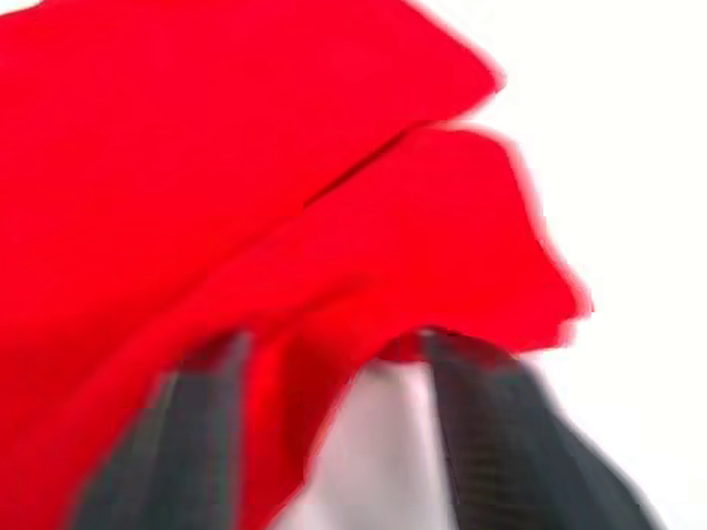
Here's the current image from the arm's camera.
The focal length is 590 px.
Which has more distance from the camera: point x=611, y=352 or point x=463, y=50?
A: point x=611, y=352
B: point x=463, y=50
B: point x=463, y=50
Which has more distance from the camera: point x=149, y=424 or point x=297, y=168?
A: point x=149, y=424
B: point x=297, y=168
B: point x=297, y=168
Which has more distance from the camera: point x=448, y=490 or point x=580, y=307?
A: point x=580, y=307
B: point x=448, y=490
A: point x=580, y=307
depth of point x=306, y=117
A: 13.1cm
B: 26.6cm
A: 13.1cm
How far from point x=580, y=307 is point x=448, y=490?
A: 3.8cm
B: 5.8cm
B: 5.8cm
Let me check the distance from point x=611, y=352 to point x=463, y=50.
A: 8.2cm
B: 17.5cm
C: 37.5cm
A: 8.2cm
